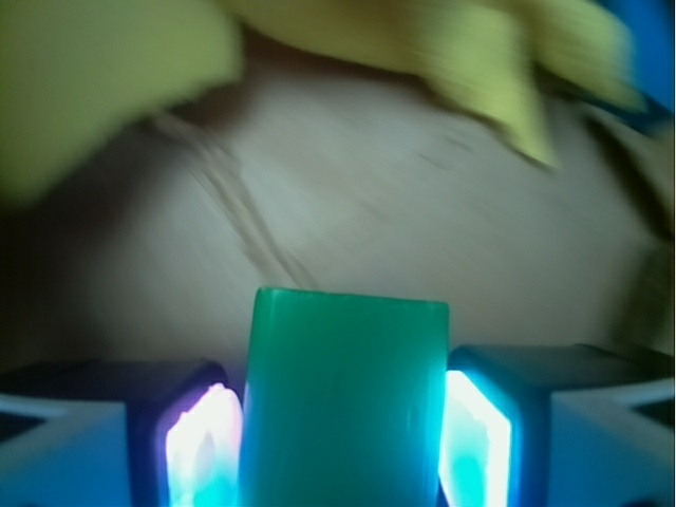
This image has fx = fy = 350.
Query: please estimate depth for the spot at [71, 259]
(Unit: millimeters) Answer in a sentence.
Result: The distance between the lens and the spot at [71, 259] is 91 millimeters.
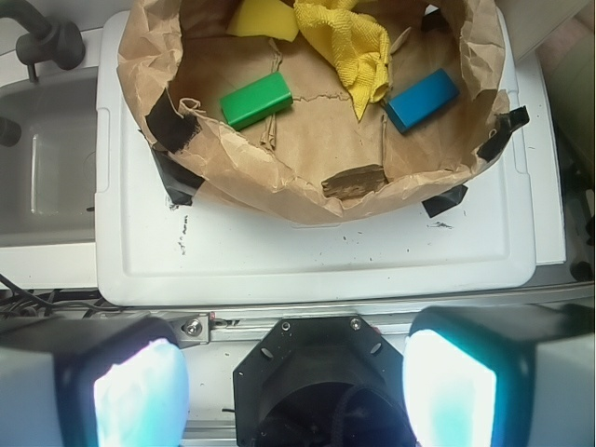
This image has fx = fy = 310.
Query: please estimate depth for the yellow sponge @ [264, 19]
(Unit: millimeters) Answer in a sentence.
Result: The distance between the lens and the yellow sponge @ [264, 19] is 255 millimeters.
